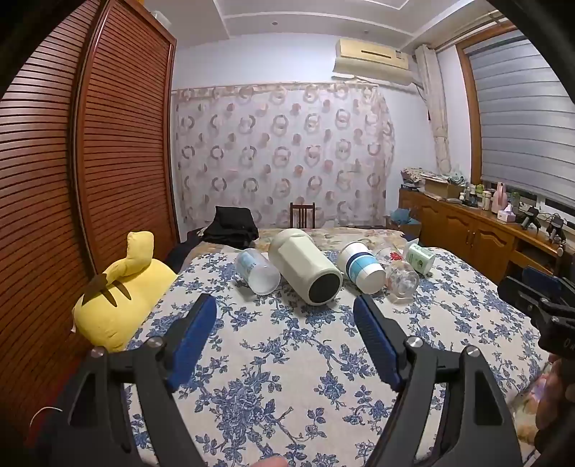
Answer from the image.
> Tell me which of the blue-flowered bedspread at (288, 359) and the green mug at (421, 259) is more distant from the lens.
the green mug
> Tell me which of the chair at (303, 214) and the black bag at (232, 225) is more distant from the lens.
the chair
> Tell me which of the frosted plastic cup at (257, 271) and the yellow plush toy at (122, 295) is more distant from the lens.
the yellow plush toy
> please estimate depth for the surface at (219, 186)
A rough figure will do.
83 in
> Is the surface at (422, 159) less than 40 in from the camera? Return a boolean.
false
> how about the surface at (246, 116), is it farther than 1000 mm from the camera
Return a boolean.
true
